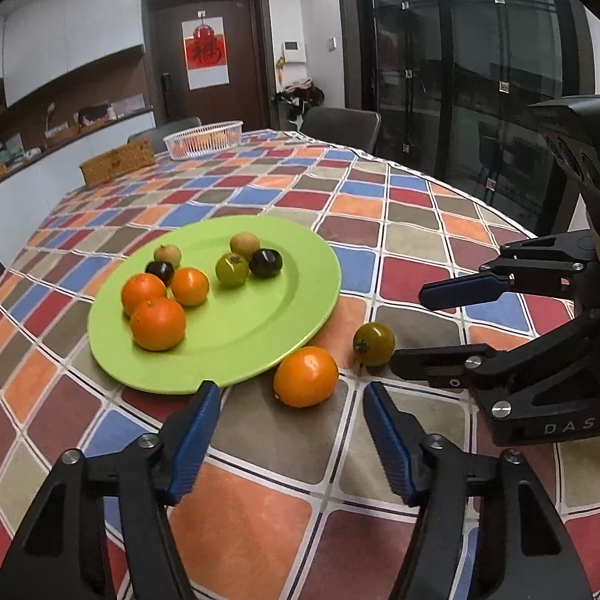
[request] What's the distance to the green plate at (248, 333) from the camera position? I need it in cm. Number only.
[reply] 19.8
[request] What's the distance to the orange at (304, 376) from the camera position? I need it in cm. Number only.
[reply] 14.7
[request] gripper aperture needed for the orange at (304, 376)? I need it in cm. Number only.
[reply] 3.8
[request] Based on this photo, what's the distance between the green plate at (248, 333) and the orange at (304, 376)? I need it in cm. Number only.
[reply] 6.7
